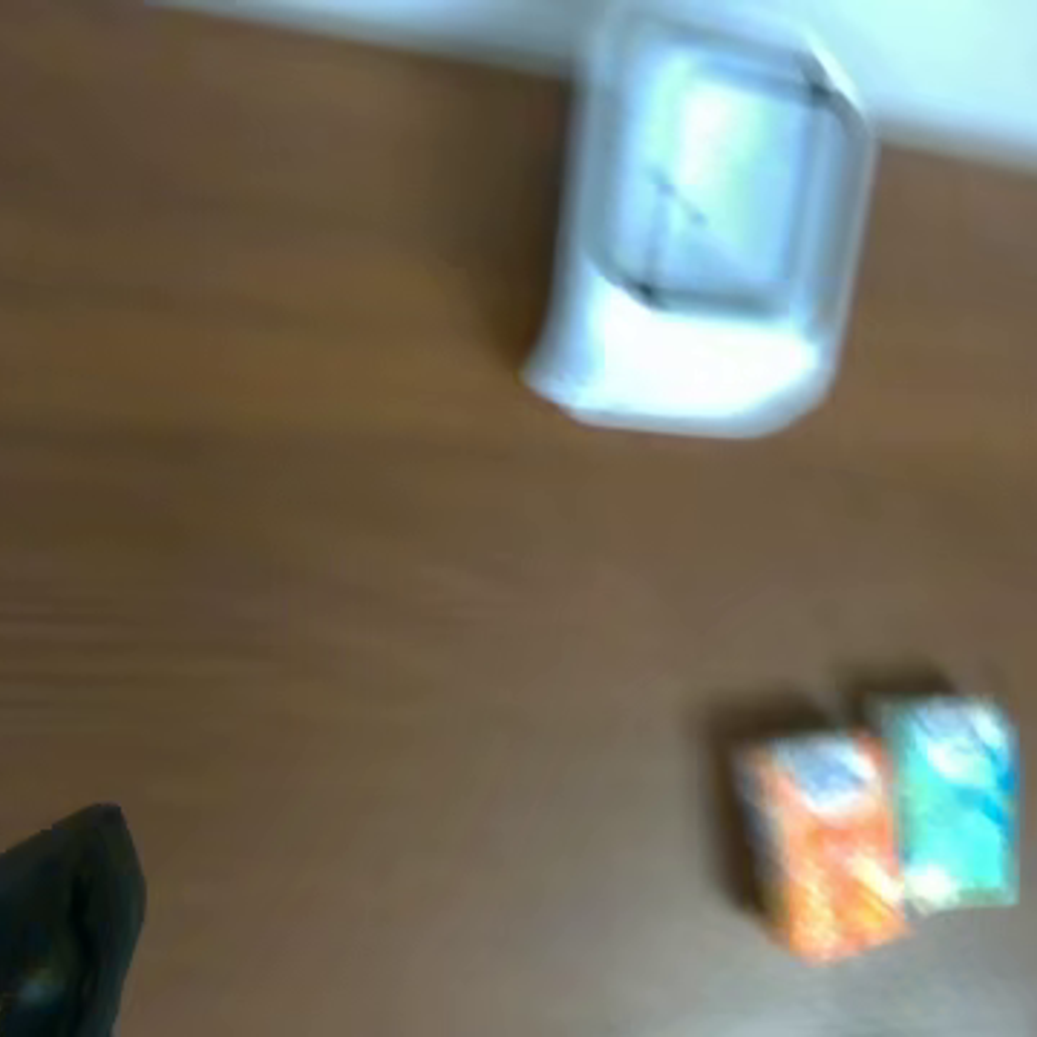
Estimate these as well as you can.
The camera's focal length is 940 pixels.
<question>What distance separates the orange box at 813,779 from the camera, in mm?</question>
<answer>352 mm.</answer>
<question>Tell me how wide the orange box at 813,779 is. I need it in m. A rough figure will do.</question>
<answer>0.06 m.</answer>
